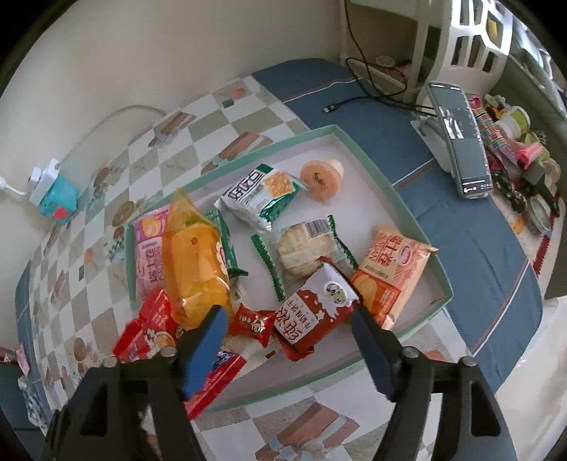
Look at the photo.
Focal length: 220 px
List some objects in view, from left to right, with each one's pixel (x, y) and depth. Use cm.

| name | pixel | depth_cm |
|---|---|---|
| pink snack package | [149, 228] | 20.0 |
| red snack package | [154, 328] | 12.2 |
| orange snack package | [195, 272] | 13.8 |
| red snack package | [227, 364] | 11.7 |
| red snack package | [259, 326] | 15.4 |
| white green snack package | [259, 198] | 19.9 |
| red snack package | [327, 298] | 15.1 |
| teal plastic box | [367, 199] | 21.8 |
| orange snack package | [392, 268] | 15.8 |

